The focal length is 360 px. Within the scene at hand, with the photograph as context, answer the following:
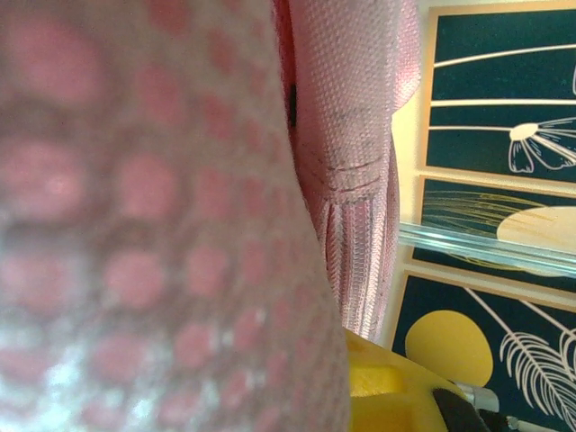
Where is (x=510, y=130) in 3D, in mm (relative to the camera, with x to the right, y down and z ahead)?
(342, -133, 538)

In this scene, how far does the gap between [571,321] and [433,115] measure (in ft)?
1.86

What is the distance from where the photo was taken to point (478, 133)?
22.24 inches

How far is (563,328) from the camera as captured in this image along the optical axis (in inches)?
29.49

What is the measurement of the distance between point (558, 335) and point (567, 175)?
37.6 centimetres

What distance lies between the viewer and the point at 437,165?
66.8 centimetres

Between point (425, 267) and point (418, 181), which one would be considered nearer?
point (418, 181)

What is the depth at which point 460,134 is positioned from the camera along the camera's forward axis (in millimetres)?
580

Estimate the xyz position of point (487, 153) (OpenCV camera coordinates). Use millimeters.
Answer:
(339, -109, 596)

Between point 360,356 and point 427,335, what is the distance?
0.83 m

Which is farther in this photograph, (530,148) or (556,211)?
(556,211)

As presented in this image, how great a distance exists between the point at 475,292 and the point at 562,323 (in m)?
0.17

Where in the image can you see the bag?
(360,135)

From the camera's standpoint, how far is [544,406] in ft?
2.29

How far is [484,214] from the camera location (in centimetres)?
75.4

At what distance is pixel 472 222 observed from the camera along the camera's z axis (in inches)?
31.52

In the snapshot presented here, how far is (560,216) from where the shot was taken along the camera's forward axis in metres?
0.67

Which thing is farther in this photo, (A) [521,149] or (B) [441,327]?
(B) [441,327]
